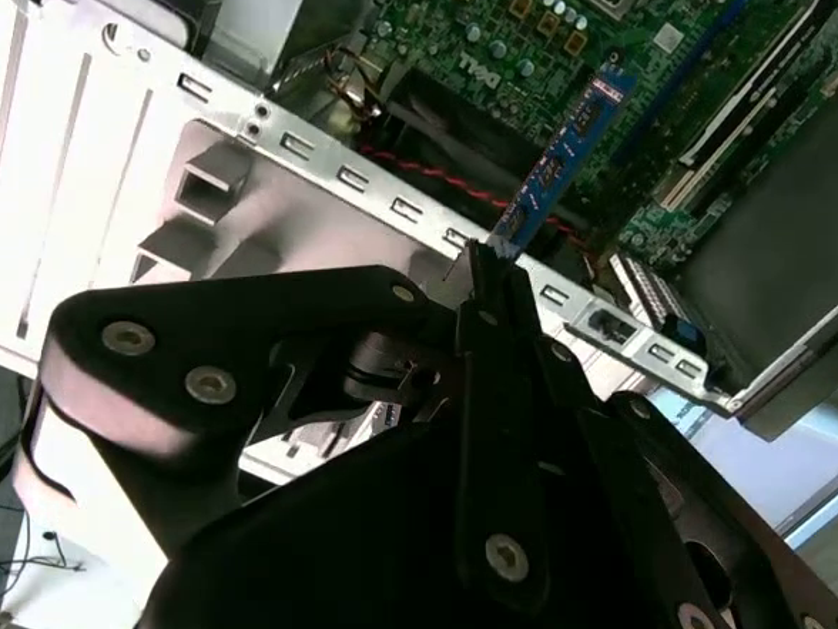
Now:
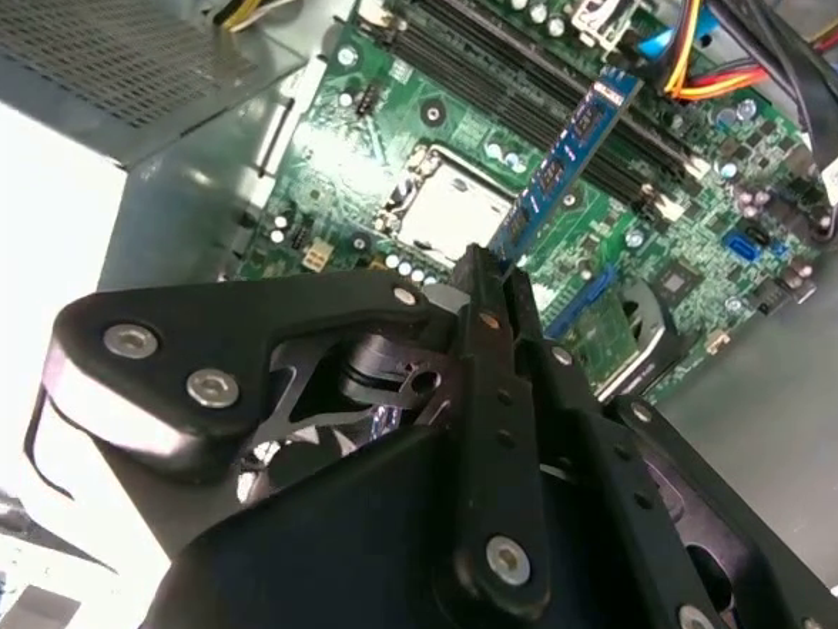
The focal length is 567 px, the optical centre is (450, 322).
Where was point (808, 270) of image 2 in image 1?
out of view
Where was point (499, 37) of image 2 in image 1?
out of view
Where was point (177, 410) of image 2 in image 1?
on the gripper
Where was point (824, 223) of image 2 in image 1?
out of view
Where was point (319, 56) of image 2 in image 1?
out of view
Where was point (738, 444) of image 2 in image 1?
out of view
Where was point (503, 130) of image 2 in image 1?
out of view
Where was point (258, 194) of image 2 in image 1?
out of view
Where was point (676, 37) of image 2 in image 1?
out of view
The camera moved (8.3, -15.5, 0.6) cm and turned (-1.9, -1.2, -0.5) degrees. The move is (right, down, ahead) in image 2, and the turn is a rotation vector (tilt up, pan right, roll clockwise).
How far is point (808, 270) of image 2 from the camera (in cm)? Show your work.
Match in image 1: out of view, so can't triangulate
Depth by eye ≈ 26.8 cm
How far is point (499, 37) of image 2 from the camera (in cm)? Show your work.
Match in image 1: out of view, so can't triangulate
Depth by eye ≈ 22.3 cm
